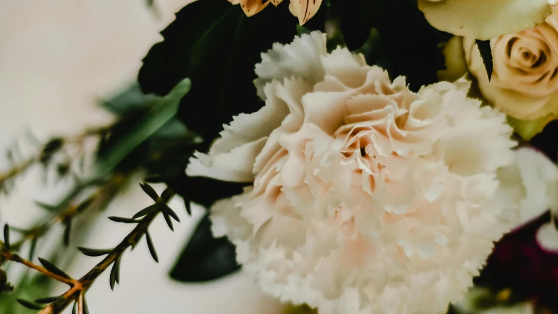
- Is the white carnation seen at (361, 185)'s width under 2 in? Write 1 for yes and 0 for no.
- 0
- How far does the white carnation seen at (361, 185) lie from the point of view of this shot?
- 270 mm.
